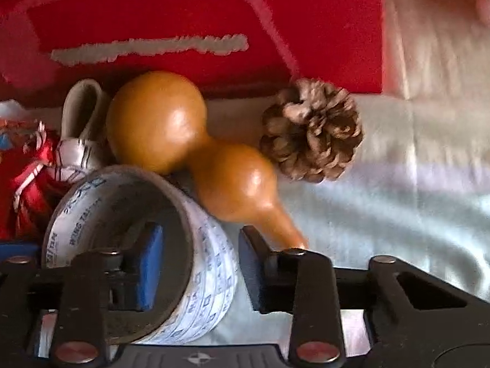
[request] A curtain drawn across the picture starting from the right side would cover which first, the pine cone located at [311, 130] or the brown gourd located at [156, 122]?
a. the brown gourd b. the pine cone
[reply] b
[request] Which way, leftward or rightward in the camera's view, must the brown gourd located at [156, 122] be slid to knock into the pine cone located at [311, 130]?
a. rightward b. leftward
[reply] a
